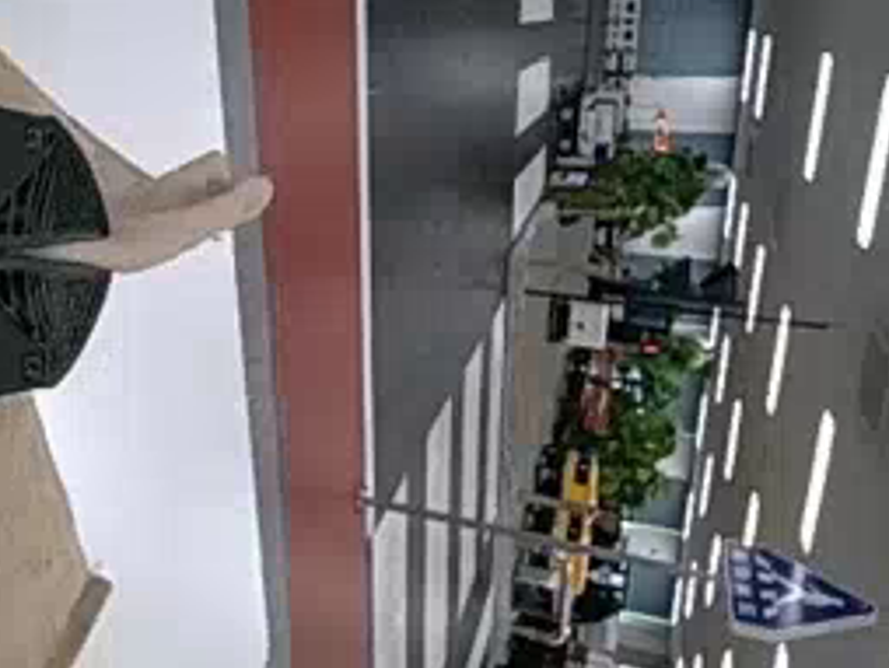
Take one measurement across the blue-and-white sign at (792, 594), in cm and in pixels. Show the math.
Actual size ≈ 43.6 cm
Opposite edges: (729, 594), (848, 594)
Size in the image = 848 − 729 = 119 px
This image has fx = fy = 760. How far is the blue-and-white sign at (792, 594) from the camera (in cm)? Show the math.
Depth = focal length × actual size / size in the image = 760 × 43.6 / 119 = 278.5 cm
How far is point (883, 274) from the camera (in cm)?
519.6
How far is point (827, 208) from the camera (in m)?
6.850
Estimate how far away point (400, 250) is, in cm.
381.0
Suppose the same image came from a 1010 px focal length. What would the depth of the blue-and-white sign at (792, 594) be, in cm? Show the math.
Depth = focal length × actual size / size in the image = 1010 × 43.6 / 119 = 370.1 cm
